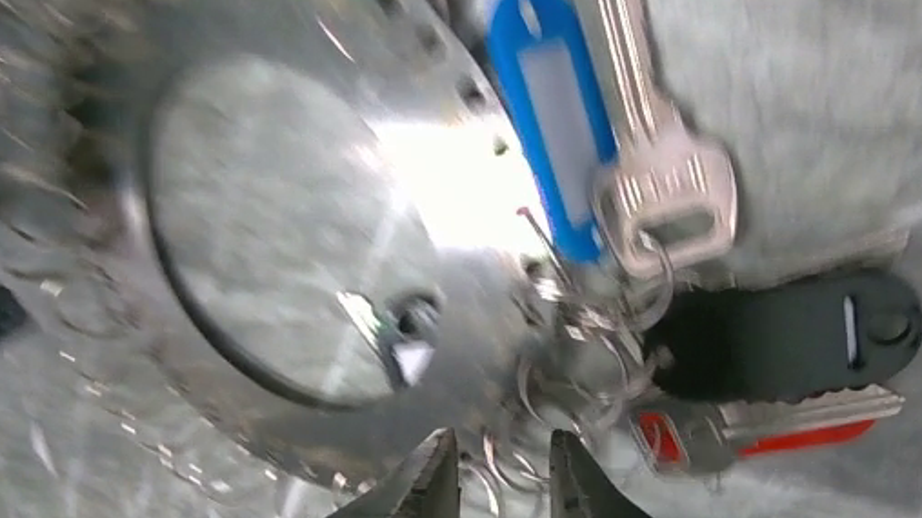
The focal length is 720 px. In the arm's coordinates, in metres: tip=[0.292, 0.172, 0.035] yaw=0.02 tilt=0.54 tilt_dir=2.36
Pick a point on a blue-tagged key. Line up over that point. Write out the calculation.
Blue-tagged key: pixel (539, 53)
Where the gripper would land: (532, 406)
Gap right in the image ≈ 0.003 m
Gap up in the image ≈ 0.075 m
Image right, in the arm's axes = (cos(yaw), sin(yaw)) = (cos(0.02), sin(0.02)) = (1.000, 0.020)
Image up, in the arm's axes = (-sin(yaw), cos(yaw)) = (-0.020, 1.000)
Move = gap right × image right + gap up × image up = 0.003 × (1.000, 0.020) + 0.075 × (-0.020, 1.000) = (0.002, 0.075) m
Goal = tip + move = (0.292, 0.172) + (0.002, 0.075) = (0.294, 0.247) m
Distance to move = √(0.002² + 0.075²) = 0.075 m
Lined up before the move (within 0.02 m)? 0.075 ≥ 0.02, so no
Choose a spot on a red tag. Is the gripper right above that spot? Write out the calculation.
Red tag: pixel (655, 426)
Where the gripper would land: (532, 406)
Gap right in the image ≈ 0.028 m
Gap up in the image ≈ 0.000 m
Image right, in the arm's axes = (cos(yaw), sin(yaw)) = (cos(0.02), sin(0.02)) = (1.000, 0.020)
Image up, in the arm's axes = (-sin(yaw), cos(yaw)) = (-0.020, 1.000)
Move = gap right × image right + gap up × image up = 0.028 × (1.000, 0.020) + 0.000 × (-0.020, 1.000) = (0.028, 0.001) m
Goal = tip + move = (0.292, 0.172) + (0.028, 0.001) = (0.320, 0.173) m
Distance to move = √(0.028² + 0.001²) = 0.028 m
Lined up (within 0.02 m)? 0.028 ≥ 0.02, so no
